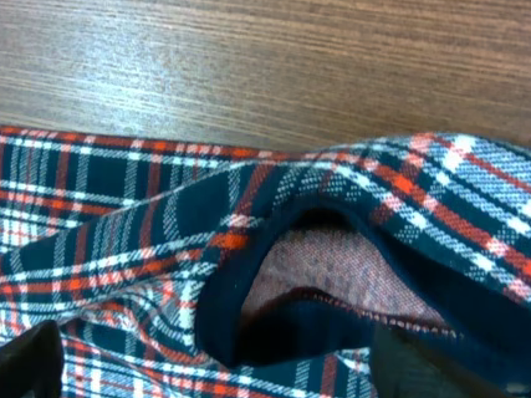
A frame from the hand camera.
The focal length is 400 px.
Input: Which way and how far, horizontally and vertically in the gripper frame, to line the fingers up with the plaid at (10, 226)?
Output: Left: 117 mm, down: 35 mm
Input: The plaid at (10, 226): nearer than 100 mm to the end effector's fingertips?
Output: No
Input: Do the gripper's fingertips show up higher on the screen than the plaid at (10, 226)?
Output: No
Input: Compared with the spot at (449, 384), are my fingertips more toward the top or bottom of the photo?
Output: Top
